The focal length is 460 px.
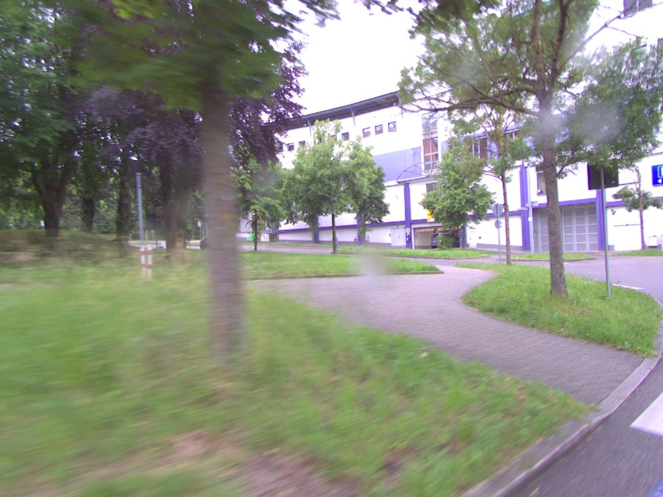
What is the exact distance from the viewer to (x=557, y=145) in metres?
9.29

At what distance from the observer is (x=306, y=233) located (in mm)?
66238

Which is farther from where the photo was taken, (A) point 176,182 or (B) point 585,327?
(A) point 176,182

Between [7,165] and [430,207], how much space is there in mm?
37515

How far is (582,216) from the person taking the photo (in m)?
45.6

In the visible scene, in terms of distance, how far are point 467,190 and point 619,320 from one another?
37.1 metres

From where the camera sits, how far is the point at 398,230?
5854 cm

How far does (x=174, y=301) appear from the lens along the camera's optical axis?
172 inches

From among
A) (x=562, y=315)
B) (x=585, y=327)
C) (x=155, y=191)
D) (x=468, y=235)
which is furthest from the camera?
(x=468, y=235)

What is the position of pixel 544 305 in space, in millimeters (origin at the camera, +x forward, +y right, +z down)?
(8863, 3966, 1017)

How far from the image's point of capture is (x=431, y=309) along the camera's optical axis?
9.00m

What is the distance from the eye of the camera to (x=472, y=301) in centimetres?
1008

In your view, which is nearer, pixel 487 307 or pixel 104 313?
pixel 104 313

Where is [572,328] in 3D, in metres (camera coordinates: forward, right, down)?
(7.67, 3.87, 1.24)

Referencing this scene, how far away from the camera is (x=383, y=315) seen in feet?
27.1

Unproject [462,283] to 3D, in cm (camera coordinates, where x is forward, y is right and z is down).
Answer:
(1333, 370, 95)

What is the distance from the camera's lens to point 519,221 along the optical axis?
4851 centimetres

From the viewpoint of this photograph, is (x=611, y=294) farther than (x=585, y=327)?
Yes

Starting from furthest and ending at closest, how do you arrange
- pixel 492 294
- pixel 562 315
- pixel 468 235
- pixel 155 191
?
pixel 468 235 > pixel 155 191 > pixel 492 294 > pixel 562 315

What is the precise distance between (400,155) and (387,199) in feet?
18.2

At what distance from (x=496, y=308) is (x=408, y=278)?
17.8ft

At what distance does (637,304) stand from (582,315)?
5.28ft

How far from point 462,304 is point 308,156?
2535cm
